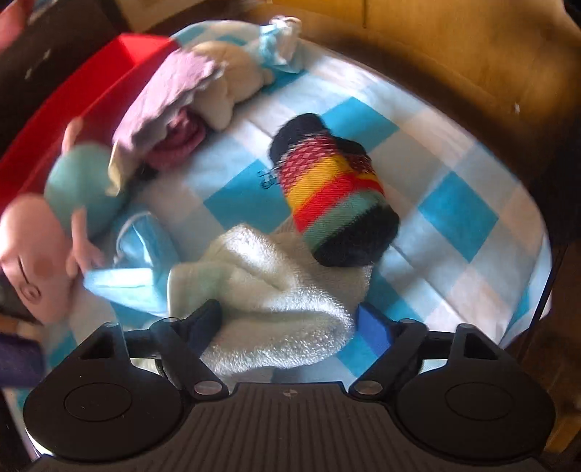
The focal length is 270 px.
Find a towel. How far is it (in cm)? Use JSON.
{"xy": [289, 308], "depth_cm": 12.8}
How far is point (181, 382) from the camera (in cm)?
6.2
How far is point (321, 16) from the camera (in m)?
0.586
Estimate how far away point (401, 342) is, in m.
0.083
